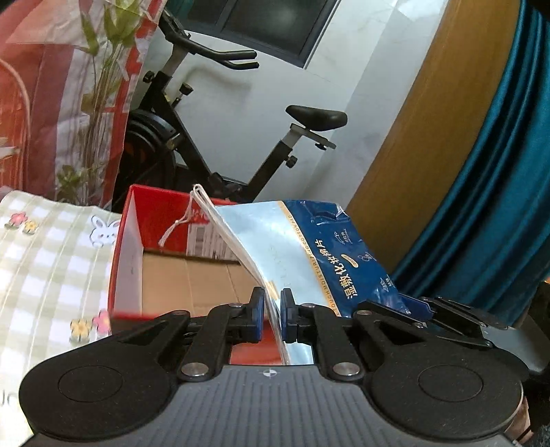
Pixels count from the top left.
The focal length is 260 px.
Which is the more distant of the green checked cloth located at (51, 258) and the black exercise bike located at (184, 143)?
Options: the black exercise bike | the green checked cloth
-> the black exercise bike
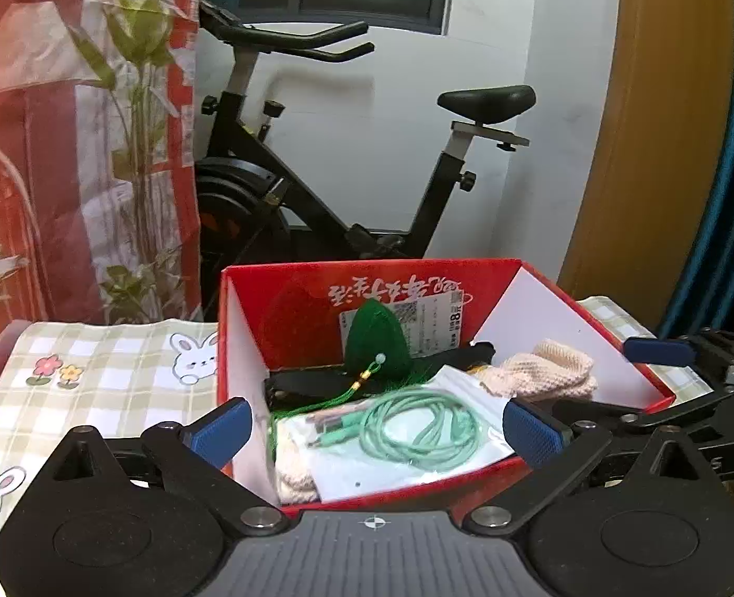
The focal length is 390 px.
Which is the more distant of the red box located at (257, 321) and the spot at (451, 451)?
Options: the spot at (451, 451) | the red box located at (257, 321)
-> the red box located at (257, 321)
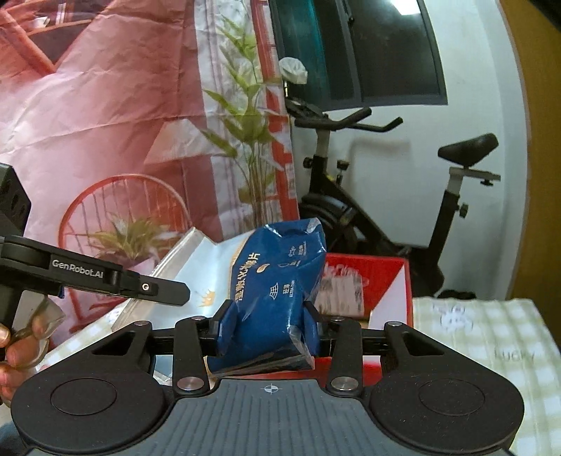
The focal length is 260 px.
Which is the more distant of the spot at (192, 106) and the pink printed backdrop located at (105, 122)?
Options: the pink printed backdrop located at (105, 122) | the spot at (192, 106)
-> the spot at (192, 106)
